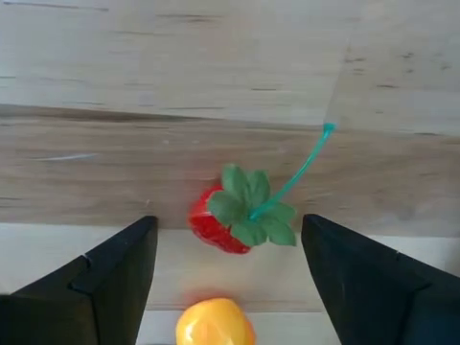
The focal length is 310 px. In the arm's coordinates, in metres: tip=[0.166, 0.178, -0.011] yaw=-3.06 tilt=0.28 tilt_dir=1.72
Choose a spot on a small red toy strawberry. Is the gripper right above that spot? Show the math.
Small red toy strawberry: at (232, 228)
Spot straight below the gripper: (235, 224)
Error right in the picture ≈ -0.002 m
Error up in the picture ≈ 0.010 m
Picture right, in the arm's axes = (cos(yaw), sin(yaw)) = (cos(-3.06), sin(-3.06)) = (-0.997, -0.082)
Picture up, in the arm's axes = (-sin(yaw), cos(yaw)) = (0.082, -0.997)
Move = error right × picture right + error up × picture up = -0.002 × (-0.997, -0.082) + 0.010 × (0.082, -0.997) = (0.003, -0.010) m
Target = tip + move = (0.166, 0.178) + (0.003, -0.010) = (0.169, 0.168) m
Distance to move = √(0.003² + (-0.010)²) = 0.010 m
Lined up (within 0.02 m)? 0.010 < 0.02, so yes
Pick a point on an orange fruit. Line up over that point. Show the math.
Orange fruit: at (213, 322)
Spot straight below the gripper: (235, 224)
Error right in the picture ≈ -0.007 m
Error up in the picture ≈ -0.041 m
Picture right, in the arm's axes = (cos(yaw), sin(yaw)) = (cos(-3.06), sin(-3.06)) = (-0.997, -0.082)
Picture up, in the arm's axes = (-sin(yaw), cos(yaw)) = (0.082, -0.997)
Move = error right × picture right + error up × picture up = -0.007 × (-0.997, -0.082) + (-0.041) × (0.082, -0.997) = (0.004, 0.041) m
Target = tip + move = (0.166, 0.178) + (0.004, 0.041) = (0.170, 0.219) m
Distance to move = √(0.004² + 0.041²) = 0.041 m
Lined up already (within 0.02 m)? 0.041 ≥ 0.02, so no
